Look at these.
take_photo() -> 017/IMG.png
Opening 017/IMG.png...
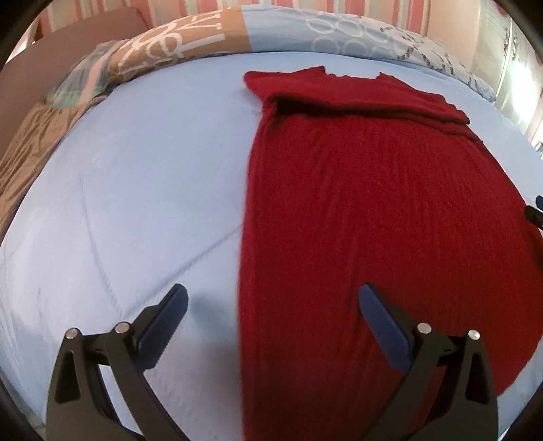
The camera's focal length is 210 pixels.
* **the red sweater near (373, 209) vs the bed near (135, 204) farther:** The bed.
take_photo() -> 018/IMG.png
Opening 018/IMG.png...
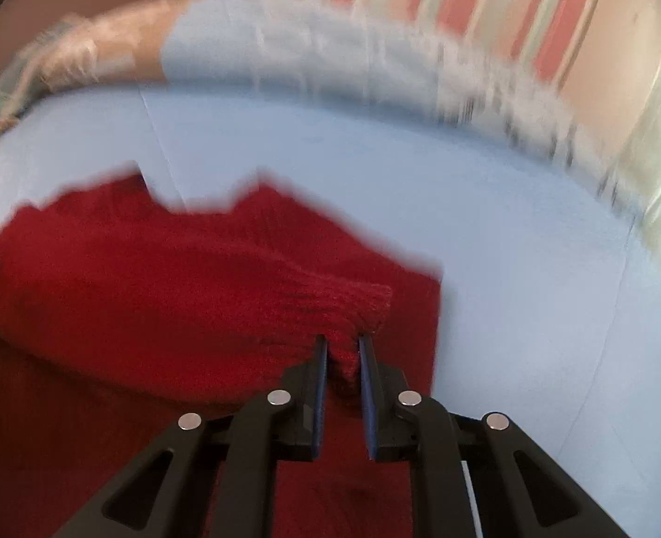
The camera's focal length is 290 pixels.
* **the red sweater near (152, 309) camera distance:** 140 millimetres.
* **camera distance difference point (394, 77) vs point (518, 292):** 129 millimetres.
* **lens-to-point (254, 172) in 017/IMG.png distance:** 168 millimetres.
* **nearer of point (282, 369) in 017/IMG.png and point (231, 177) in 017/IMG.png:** Point (282, 369) in 017/IMG.png.
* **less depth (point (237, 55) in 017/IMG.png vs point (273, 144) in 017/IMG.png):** Point (273, 144) in 017/IMG.png.
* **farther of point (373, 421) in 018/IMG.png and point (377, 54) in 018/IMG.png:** Point (377, 54) in 018/IMG.png.
